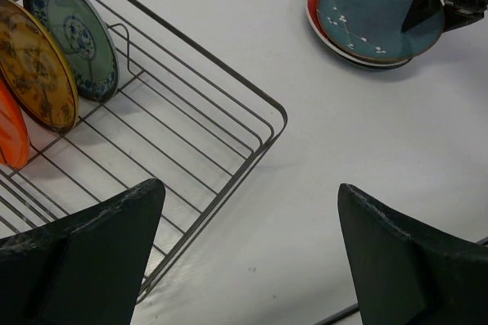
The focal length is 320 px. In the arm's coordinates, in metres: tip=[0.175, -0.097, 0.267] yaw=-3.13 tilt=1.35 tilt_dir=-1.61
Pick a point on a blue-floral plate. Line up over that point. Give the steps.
Blue-floral plate: at (59, 6)
Where the gripper would land: (208, 264)
Offset right in the image ≈ -0.190 m
Offset up in the image ≈ 0.241 m
Image right, in the arm's axes = (cos(yaw), sin(yaw)) = (cos(-3.13), sin(-3.13)) = (-1.000, -0.012)
Image up, in the arm's axes = (-sin(yaw), cos(yaw)) = (0.012, -1.000)
Move = offset right × image right + offset up × image up = -0.190 × (-1.000, -0.012) + 0.241 × (0.012, -1.000) = (0.193, -0.239) m
Target = tip + move = (0.175, -0.097) + (0.193, -0.239) = (0.368, -0.336) m
Length of the move = √(0.193² + (-0.239)²) = 0.307 m
Lined up before the move (within 0.02 m)? 0.307 ≥ 0.02, so no
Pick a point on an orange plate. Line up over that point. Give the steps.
Orange plate: at (13, 129)
Where the gripper would land: (208, 264)
Offset right in the image ≈ -0.214 m
Offset up in the image ≈ 0.112 m
Image right, in the arm's axes = (cos(yaw), sin(yaw)) = (cos(-3.13), sin(-3.13)) = (-1.000, -0.012)
Image up, in the arm's axes = (-sin(yaw), cos(yaw)) = (0.012, -1.000)
Move = offset right × image right + offset up × image up = -0.214 × (-1.000, -0.012) + 0.112 × (0.012, -1.000) = (0.215, -0.109) m
Target = tip + move = (0.175, -0.097) + (0.215, -0.109) = (0.390, -0.206) m
Length of the move = √(0.215² + (-0.109)²) = 0.241 m
Lined up before the move (within 0.02 m)? 0.241 ≥ 0.02, so no
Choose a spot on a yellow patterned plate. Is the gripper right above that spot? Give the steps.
Yellow patterned plate: at (38, 76)
Where the gripper would land: (208, 264)
Offset right in the image ≈ -0.206 m
Offset up in the image ≈ 0.176 m
Image right, in the arm's axes = (cos(yaw), sin(yaw)) = (cos(-3.13), sin(-3.13)) = (-1.000, -0.012)
Image up, in the arm's axes = (-sin(yaw), cos(yaw)) = (0.012, -1.000)
Move = offset right × image right + offset up × image up = -0.206 × (-1.000, -0.012) + 0.176 × (0.012, -1.000) = (0.208, -0.174) m
Target = tip + move = (0.175, -0.097) + (0.208, -0.174) = (0.383, -0.271) m
Length of the move = √(0.208² + (-0.174)²) = 0.271 m
Lined up (within 0.02 m)? 0.271 ≥ 0.02, so no
